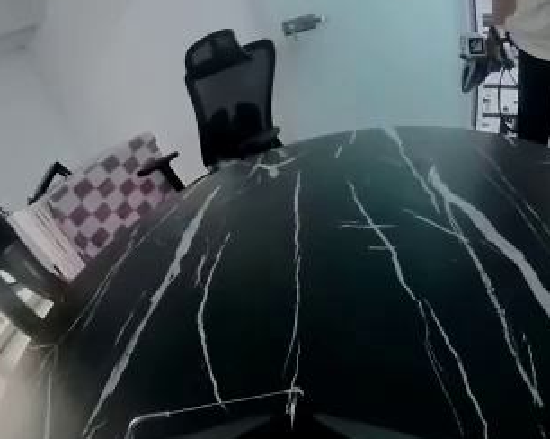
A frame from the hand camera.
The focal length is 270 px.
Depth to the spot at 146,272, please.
I'd say 31.1 centimeters.

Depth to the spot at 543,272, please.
I'd say 14.5 centimeters.

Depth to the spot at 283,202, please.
I'd say 34.3 centimeters.

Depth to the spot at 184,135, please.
I'd say 204.3 centimeters.

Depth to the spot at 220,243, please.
I'd say 30.8 centimeters.

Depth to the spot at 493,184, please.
I'd say 25.1 centimeters.

